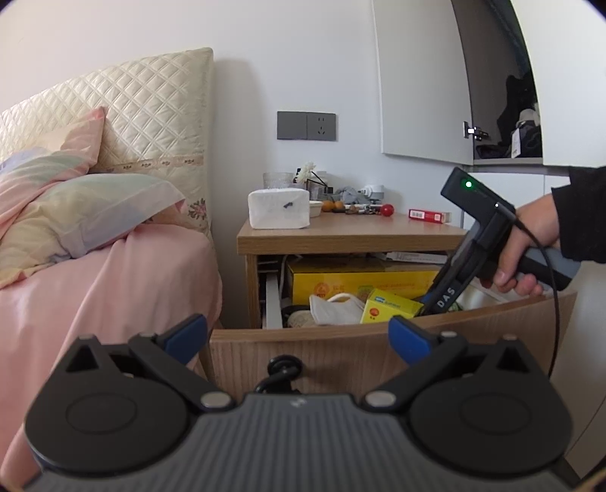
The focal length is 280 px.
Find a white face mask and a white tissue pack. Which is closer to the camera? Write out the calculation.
White face mask: at (329, 311), depth ≈ 33.8 cm
White tissue pack: at (280, 207), depth ≈ 40.1 cm
Comparison: 33.8 < 40.1
Answer: white face mask
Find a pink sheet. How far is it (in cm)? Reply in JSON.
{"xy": [158, 275], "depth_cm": 34.2}
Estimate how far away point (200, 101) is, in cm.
61.1
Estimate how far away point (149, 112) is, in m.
0.565
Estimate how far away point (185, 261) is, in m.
0.438
